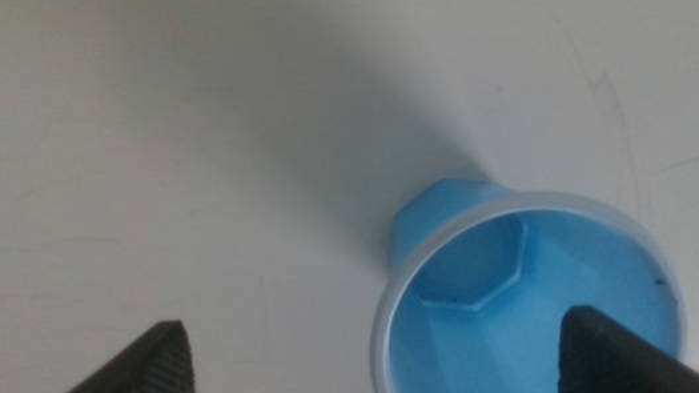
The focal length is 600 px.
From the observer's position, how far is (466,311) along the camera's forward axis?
0.204 meters

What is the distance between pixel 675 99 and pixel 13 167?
0.214m

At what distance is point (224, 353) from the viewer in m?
0.206

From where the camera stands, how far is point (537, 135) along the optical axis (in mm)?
200

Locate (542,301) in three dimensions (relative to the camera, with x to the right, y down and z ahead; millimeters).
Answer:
(63, 34, 196)

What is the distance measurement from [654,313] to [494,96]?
3.32 inches

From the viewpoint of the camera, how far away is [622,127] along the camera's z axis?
201 mm

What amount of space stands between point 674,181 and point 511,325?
0.247 feet

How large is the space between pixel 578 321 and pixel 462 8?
0.116m

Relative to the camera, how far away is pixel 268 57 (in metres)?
0.189

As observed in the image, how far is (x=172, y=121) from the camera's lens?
0.625ft

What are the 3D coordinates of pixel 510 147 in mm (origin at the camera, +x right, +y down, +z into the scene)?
(54, -16, 200)

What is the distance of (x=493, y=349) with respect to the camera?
19.3 cm

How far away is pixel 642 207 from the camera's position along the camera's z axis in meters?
0.207

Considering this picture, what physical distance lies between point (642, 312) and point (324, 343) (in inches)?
4.04

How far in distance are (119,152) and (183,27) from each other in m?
0.044

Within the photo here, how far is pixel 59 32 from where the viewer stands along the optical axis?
0.602ft

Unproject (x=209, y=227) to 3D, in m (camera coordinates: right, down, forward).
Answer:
(-0.046, 0.010, 0.197)
